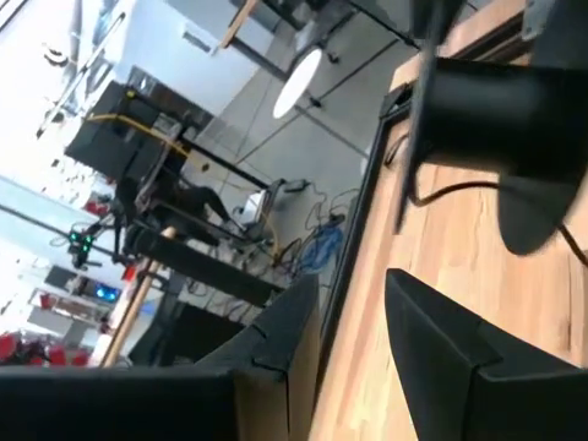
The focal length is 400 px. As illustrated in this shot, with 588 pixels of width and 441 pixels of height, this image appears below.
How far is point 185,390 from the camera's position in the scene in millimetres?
34

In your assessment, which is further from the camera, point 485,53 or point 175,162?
point 175,162

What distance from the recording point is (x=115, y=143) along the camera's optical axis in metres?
2.531

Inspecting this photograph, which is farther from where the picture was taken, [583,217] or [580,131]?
[583,217]

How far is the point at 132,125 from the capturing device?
2.555m

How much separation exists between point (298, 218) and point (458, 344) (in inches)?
107.26

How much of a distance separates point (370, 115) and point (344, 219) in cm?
80.4

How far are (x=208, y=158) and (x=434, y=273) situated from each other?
256.8 cm

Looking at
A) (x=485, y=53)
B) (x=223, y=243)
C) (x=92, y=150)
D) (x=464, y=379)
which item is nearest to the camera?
(x=464, y=379)

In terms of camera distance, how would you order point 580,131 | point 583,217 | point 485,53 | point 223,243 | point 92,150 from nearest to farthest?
point 580,131
point 583,217
point 485,53
point 92,150
point 223,243

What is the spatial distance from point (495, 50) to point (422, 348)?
2.097ft

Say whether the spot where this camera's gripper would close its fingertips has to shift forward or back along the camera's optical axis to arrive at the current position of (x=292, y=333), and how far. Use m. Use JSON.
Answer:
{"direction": "back", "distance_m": 0.039}

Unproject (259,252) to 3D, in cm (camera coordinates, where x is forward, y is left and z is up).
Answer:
(306.1, 26.3, -25.0)

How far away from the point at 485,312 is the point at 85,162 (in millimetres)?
2567

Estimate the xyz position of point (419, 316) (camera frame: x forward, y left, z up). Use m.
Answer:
(0.080, -0.026, -0.020)

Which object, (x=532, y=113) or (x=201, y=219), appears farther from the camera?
(x=201, y=219)

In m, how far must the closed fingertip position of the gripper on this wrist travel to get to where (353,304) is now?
0.519

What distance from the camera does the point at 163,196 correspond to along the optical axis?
9.178 feet

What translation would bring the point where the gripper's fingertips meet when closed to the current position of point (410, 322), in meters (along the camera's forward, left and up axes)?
(-0.024, -0.010, -0.002)

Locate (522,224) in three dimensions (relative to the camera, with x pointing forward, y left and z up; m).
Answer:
(0.103, -0.062, -0.001)

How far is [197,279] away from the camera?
1938mm

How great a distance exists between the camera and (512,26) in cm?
57.2

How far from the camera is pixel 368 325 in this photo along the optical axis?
22.11 inches

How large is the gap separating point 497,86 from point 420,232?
1.613 feet

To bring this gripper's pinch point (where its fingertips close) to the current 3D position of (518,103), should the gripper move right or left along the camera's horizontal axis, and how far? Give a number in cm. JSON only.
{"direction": "right", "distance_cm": 3.4}

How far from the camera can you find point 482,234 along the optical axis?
465 millimetres

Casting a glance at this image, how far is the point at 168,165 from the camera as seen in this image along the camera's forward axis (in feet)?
8.977
